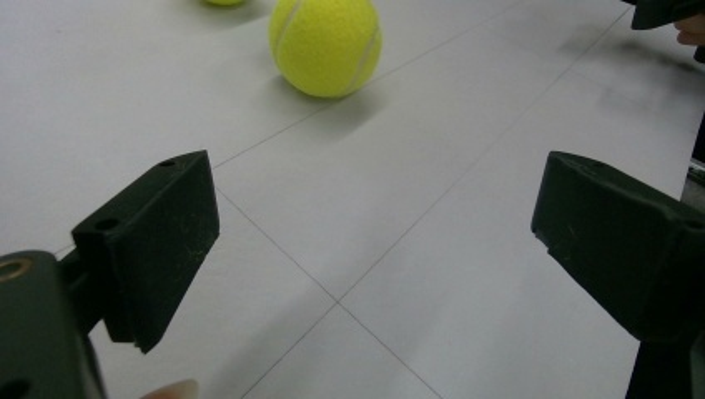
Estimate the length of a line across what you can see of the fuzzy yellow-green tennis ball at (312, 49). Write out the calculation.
Actual span ~ 6.1 cm
Endpoints: (271, 49), (379, 49)
Span in pixels = 379 - 271 = 108 px
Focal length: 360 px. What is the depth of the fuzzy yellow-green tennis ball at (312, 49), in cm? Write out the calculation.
Depth = focal length * actual span / span in pixels = 360 * 6.1 / 108 = 20.3 cm
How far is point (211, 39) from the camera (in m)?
0.258
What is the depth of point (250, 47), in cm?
25.9
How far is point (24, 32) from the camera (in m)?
0.228
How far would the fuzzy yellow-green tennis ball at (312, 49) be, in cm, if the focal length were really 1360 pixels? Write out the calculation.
Depth = focal length * actual span / span in pixels = 1360 * 6.1 / 108 = 76.8 cm
